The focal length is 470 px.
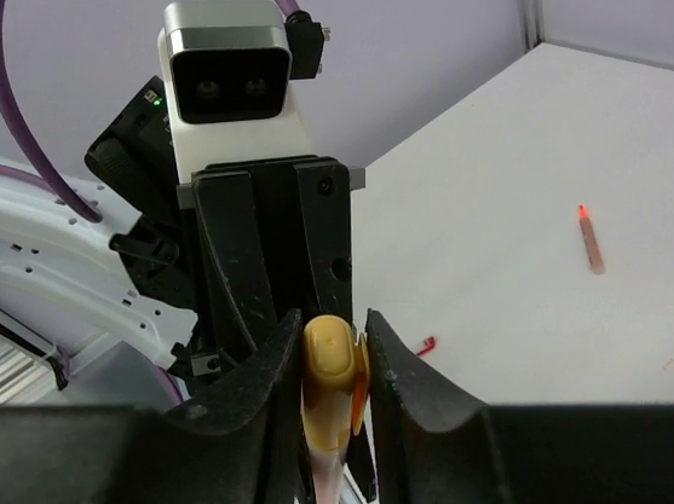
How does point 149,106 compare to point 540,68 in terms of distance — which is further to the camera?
point 540,68

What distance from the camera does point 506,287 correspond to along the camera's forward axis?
546mm

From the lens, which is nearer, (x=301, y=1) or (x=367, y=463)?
(x=367, y=463)

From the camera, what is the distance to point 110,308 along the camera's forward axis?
440 millimetres

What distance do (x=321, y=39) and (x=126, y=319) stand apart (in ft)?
1.176

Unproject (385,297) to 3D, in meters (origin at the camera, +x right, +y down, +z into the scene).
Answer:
(0.062, 0.058, 0.602)

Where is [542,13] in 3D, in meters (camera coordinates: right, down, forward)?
(0.373, -0.432, 0.850)

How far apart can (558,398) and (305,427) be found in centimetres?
38.7

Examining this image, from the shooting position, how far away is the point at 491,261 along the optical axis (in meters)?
0.577

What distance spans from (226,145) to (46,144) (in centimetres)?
53.9

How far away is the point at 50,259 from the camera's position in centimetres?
42.2

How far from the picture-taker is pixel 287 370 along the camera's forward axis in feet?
0.334

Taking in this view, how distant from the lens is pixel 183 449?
44 millimetres

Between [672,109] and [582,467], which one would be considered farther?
[672,109]

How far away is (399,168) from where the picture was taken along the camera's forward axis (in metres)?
0.765

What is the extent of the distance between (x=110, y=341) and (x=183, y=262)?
20.83 inches

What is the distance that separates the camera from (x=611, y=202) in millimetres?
568

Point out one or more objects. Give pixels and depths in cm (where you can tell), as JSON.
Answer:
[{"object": "small red cap", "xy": [425, 347]}, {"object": "red pen", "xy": [589, 239], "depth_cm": 53.9}]
